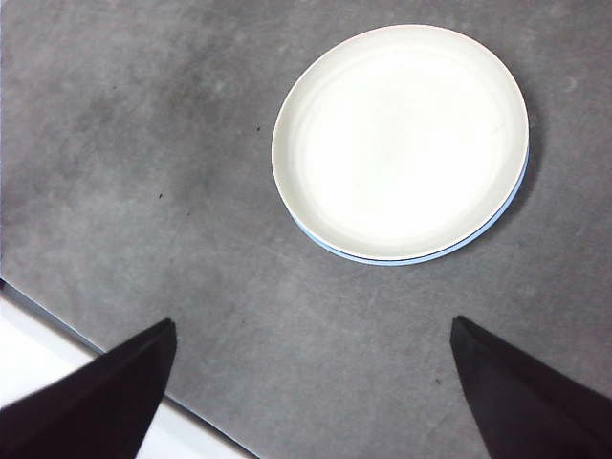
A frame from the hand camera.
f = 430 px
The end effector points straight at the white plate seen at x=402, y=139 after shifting 78 millimeters to the right and 8 millimeters up.
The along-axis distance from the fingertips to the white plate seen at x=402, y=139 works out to 279 millimeters.
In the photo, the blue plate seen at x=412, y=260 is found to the right of the gripper.
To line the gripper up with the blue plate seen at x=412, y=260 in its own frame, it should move 74 millimeters to the right and 68 millimeters down.
